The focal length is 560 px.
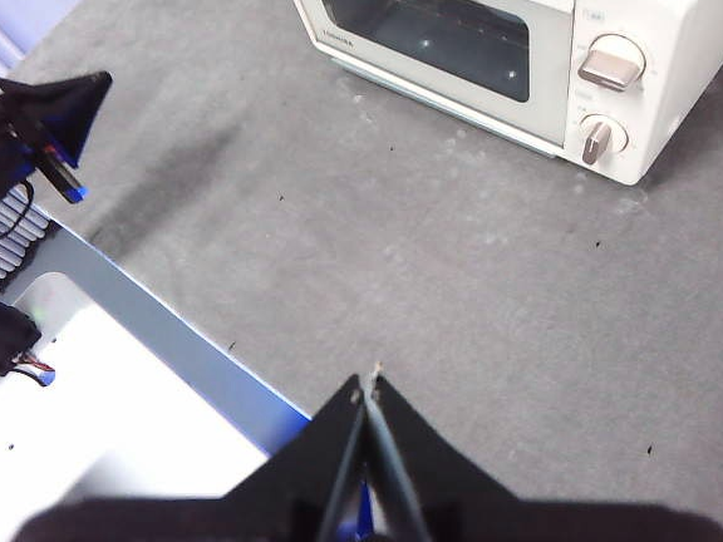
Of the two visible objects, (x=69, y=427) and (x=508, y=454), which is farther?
(x=69, y=427)

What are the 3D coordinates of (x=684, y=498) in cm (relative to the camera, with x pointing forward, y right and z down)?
(38.0, 21.8, 15.4)

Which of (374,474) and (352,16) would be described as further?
(352,16)

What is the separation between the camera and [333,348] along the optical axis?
0.493m

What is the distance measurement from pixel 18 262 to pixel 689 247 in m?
1.757

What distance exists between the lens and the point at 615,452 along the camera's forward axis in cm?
40.3

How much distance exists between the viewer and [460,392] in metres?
0.449

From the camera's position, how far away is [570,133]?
44.9 centimetres

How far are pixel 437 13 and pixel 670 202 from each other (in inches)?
9.70

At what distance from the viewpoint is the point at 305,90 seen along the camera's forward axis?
2.079 ft

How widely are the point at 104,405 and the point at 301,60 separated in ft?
1.388

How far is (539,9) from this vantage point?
0.369 m

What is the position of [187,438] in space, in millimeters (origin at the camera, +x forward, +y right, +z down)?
(488, -150, 144)

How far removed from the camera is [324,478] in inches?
3.30

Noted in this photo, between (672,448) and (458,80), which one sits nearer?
(672,448)

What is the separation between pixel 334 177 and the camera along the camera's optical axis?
572mm

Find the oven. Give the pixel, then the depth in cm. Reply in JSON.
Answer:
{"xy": [559, 92], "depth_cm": 42.5}

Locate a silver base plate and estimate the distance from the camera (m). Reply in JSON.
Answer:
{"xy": [80, 405], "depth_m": 0.525}

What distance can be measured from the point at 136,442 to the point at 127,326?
0.116m
